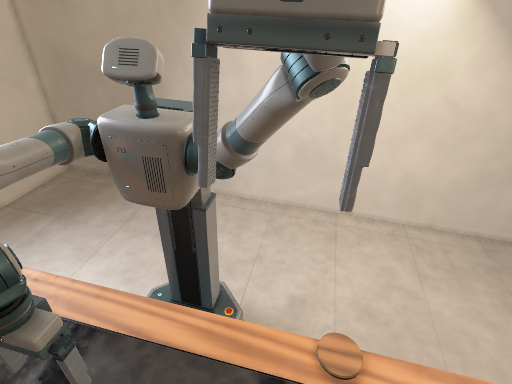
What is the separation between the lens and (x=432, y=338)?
5.682 ft

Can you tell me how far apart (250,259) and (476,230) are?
6.532 feet

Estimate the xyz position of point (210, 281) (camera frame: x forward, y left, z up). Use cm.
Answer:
(141.4, 22.2, -43.7)

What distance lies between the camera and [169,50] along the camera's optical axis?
234.1cm

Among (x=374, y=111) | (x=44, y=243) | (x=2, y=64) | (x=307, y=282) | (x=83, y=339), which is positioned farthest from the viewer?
(x=2, y=64)

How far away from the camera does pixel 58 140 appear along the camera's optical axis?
0.811 meters

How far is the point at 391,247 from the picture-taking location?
2.390 meters

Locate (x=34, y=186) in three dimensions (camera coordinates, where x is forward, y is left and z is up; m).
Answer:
(2.918, 2.230, 0.055)

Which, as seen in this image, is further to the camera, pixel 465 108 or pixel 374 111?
pixel 465 108

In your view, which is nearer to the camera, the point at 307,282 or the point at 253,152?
the point at 253,152

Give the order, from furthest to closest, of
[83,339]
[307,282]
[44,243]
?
[44,243], [307,282], [83,339]

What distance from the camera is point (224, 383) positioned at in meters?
0.620

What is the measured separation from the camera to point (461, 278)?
2136 millimetres

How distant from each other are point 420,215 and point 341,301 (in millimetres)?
1216

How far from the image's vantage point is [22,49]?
259.5 centimetres

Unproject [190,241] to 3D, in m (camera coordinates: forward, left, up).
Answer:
(1.294, 0.293, -0.221)

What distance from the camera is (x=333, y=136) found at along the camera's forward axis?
2.389m

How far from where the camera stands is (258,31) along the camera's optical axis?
22.0 centimetres

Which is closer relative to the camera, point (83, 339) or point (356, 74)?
point (83, 339)

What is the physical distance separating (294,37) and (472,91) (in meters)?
2.377

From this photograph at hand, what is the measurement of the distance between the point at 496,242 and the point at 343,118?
1723 millimetres

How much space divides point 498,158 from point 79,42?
3.508 metres

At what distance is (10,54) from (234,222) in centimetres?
242.2
